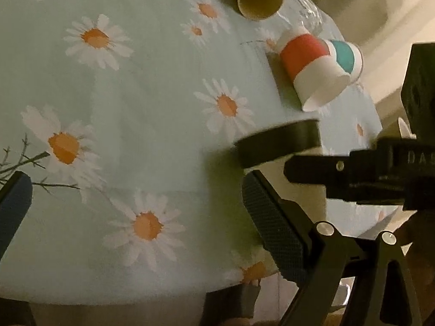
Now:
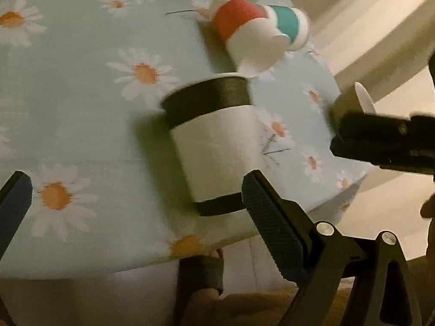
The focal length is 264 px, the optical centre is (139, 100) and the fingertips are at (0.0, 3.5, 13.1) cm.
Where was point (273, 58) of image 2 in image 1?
[334, 96]
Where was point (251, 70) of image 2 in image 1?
[313, 106]
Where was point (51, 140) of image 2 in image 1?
[142, 169]
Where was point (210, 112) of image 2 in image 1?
[289, 153]
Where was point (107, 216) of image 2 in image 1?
[193, 245]
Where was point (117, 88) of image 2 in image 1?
[203, 119]
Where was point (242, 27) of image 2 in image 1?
[310, 64]
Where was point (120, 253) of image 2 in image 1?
[201, 280]
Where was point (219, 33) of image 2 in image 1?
[287, 67]
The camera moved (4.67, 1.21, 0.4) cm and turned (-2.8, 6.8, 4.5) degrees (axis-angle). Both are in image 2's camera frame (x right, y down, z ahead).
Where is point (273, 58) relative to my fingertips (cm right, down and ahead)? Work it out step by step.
Same point in image 1: (334, 96)
Lens distortion: too large to triangulate
Depth by eye ~ 28.6 cm
Right of the camera ~ 16.3 cm
Down from the camera ~ -5.1 cm
From the fingertips = (right, down, depth) - fingertips = (16.3, -5.1, 28.6) - (0.0, 3.5, 13.1) = (16.3, -8.6, 15.5) cm
Between the fingers? no
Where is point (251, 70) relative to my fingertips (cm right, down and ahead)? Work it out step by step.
Same point in image 1: (313, 106)
Lens distortion: too large to triangulate
Depth by eye ~ 29.3 cm
Right of the camera ~ 13.4 cm
Down from the camera ~ -3.6 cm
From the fingertips = (right, down, depth) - fingertips = (13.4, -3.6, 29.3) - (0.0, 3.5, 13.1) = (13.4, -7.1, 16.2) cm
Between the fingers? no
